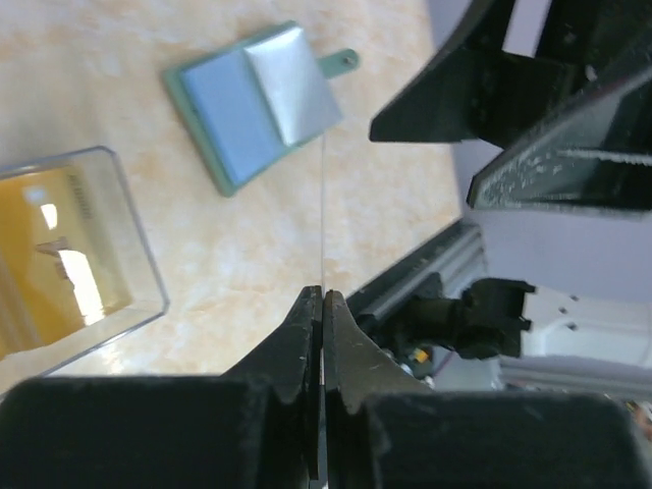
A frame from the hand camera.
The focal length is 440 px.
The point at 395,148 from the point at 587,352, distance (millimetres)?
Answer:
About 327 mm, straight-line.
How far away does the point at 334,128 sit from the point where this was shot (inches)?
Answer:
The point at 334,128 sits about 18.9 in away.
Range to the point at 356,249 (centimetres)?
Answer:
Close to 50.4 cm.
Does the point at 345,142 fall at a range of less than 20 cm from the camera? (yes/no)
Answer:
No.
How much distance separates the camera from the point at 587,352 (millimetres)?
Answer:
Its depth is about 447 mm.
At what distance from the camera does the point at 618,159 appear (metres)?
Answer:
About 0.169 m from the camera.
